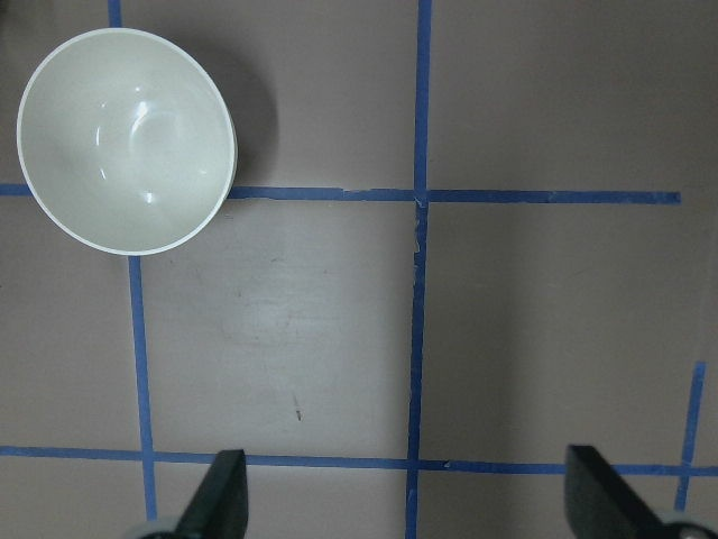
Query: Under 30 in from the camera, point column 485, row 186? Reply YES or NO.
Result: YES.
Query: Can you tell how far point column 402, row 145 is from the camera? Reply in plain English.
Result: Relative to the camera, point column 402, row 145 sits at a depth of 16.2 in.
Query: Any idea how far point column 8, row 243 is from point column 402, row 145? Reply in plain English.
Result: The Euclidean distance from point column 8, row 243 to point column 402, row 145 measures 13.4 in.
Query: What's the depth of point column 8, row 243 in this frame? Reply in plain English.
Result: The estimated depth of point column 8, row 243 from the camera is 17.3 in.
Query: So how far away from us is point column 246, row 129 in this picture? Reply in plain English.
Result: Measured from the camera, point column 246, row 129 is 16.3 in away.
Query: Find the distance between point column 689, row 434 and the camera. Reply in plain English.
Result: The picture puts point column 689, row 434 at a depth of 17.7 in.
